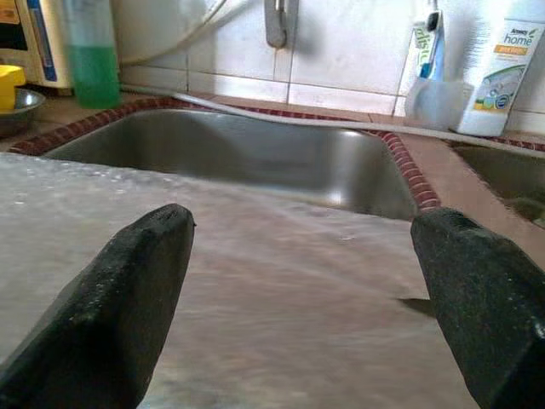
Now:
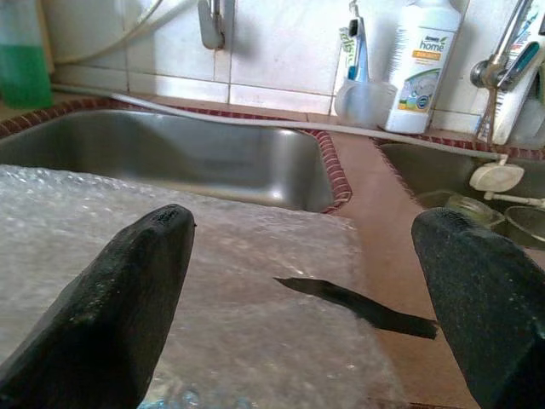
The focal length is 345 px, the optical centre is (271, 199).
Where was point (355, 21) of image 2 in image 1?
[435, 14]
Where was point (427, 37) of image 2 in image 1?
[513, 30]
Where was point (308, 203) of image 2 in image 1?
[372, 206]
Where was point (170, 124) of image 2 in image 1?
[230, 124]
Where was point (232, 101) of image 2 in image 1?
[291, 101]
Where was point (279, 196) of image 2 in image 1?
[340, 198]
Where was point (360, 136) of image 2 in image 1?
[430, 138]
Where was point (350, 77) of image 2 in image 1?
[422, 76]
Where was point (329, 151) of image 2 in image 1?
[402, 154]
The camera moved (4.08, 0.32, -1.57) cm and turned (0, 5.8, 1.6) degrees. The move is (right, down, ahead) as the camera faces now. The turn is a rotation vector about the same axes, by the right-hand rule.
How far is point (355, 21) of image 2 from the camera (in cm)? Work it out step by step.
Same point in image 1: (435, 14)
Lens distortion: small
Without the rotation = (435, 14) rotated by (0, -5.8, -1.6) degrees = (389, 18)
Parallax in x = 389 − 355 = 34 px
Pixels from centre = 389 − 271 = 118 px
Depth = (focal length × move right − pixels from centre × move ahead) ÷ parallax = (345 × 4.08 − 118 × (-1.57)) ÷ 34 = (1407.6 − (-185.26)) ÷ 34 = 1592.86 ÷ 34 = 46.8 cm
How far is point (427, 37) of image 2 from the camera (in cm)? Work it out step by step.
Same point in image 1: (513, 30)
Lens distortion: small
Without the rotation = (513, 30) rotated by (0, -5.8, -1.6) degrees = (460, 35)
Parallax in x = 460 − 427 = 33 px
Pixels from centre = 460 − 271 = 189 px
Depth = (focal length × move right − pixels from centre × move ahead) ÷ parallax = (345 × 4.08 − 189 × (-1.57)) ÷ 33 = (1407.6 − (-296.73)) ÷ 33 = 1704.33 ÷ 33 = 51.6 cm
